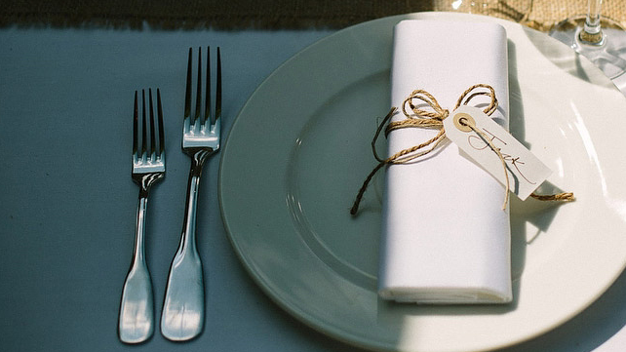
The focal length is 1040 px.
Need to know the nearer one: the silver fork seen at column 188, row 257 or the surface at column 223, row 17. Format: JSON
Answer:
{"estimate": "silver fork seen at column 188, row 257"}
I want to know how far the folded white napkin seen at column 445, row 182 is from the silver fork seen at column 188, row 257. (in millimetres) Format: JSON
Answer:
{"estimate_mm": 163}
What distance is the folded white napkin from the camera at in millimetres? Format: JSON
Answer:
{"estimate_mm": 618}
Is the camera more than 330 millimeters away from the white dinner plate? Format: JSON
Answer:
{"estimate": true}
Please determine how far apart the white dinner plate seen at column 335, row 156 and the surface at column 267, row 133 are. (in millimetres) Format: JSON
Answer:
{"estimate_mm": 46}
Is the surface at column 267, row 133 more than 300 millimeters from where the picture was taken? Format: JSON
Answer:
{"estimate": true}
